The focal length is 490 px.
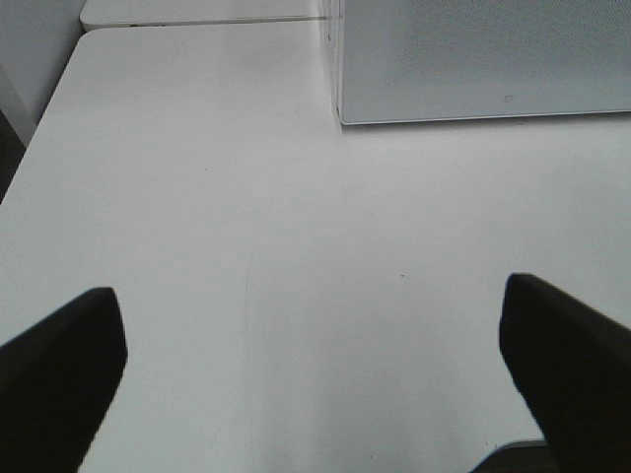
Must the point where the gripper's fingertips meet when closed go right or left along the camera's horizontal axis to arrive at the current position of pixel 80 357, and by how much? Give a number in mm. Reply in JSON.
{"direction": "left", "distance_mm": 48}

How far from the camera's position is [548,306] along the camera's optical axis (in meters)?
0.101

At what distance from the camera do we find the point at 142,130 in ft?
1.811

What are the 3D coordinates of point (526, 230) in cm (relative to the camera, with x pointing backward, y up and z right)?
(-44.8, -1.4, 19.5)

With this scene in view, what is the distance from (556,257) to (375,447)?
229 millimetres

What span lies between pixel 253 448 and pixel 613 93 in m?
0.484

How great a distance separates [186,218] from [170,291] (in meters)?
0.081

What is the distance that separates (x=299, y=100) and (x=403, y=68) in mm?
150

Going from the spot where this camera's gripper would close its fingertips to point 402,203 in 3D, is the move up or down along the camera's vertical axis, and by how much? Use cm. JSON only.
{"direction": "up", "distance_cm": 4.3}

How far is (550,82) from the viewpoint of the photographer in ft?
1.617

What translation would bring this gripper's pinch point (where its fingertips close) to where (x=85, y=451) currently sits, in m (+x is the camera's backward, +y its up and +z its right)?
(0.016, -0.019, -0.048)

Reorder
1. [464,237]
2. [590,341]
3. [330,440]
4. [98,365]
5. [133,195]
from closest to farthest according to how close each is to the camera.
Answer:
[590,341]
[98,365]
[330,440]
[464,237]
[133,195]

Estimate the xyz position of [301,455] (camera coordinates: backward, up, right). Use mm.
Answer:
(-331, -163, -8)

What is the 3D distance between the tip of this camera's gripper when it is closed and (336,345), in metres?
0.270

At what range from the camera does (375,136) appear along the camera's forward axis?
1.758 feet

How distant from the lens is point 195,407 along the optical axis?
0.354m

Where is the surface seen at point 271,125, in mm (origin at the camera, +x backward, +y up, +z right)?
(-551, 101, -48)

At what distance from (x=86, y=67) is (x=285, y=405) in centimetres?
51.1

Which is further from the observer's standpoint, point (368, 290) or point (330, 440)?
point (368, 290)

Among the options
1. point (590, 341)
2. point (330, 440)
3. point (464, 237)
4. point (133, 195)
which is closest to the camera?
point (590, 341)

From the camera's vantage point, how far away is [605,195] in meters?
0.472

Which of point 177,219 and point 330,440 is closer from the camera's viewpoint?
point 330,440

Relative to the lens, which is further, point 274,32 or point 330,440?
point 274,32

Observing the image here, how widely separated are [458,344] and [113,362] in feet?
1.033

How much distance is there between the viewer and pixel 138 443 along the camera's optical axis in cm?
33.9

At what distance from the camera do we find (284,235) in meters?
0.452

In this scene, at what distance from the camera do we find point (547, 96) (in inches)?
19.91
